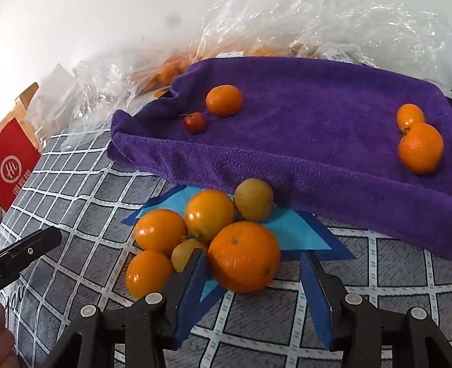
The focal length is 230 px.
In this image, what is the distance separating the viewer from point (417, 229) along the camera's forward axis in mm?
102

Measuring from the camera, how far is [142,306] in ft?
0.221

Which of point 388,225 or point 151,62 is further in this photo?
point 151,62

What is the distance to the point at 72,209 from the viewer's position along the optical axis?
8.16 inches

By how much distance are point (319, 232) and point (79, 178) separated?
27.4 cm

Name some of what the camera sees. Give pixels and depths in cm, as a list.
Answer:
- biggest orange (244, 256): 10.9 cm
- purple towel (317, 137): 19.0 cm
- small red fruit (195, 123): 22.5 cm

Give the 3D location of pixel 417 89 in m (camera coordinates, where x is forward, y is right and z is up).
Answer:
(0.186, 0.223, 0.119)

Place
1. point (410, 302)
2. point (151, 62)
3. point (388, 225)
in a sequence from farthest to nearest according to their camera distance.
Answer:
point (151, 62) → point (388, 225) → point (410, 302)

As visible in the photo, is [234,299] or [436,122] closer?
[234,299]

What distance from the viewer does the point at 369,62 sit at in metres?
0.235

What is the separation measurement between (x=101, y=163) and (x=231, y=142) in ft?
0.544

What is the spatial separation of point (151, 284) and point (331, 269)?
0.105 meters

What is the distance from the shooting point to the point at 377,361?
0.035 meters

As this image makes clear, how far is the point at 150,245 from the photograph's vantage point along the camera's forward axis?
135mm

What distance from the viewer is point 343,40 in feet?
0.861

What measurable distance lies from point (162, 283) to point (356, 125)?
212 mm

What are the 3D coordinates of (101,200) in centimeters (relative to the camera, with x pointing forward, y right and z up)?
(20.6, -12.6, -1.5)

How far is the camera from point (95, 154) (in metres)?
0.271
